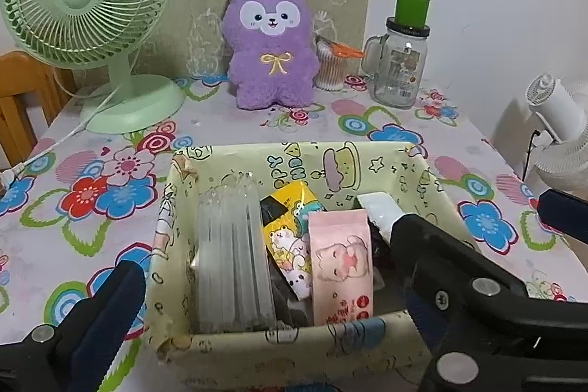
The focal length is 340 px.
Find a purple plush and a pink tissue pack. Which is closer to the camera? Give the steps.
Purple plush: at (271, 46), depth: about 45.5 cm
Pink tissue pack: at (339, 269), depth: about 19.7 cm
Depths: 19.7 < 45.5
Closer: pink tissue pack
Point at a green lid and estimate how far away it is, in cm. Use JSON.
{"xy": [412, 11], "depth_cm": 42.8}
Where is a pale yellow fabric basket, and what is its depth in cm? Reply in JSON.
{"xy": [296, 350], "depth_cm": 13.5}
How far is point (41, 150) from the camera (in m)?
0.40
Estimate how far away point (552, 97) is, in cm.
50.4
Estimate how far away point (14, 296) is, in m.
0.23
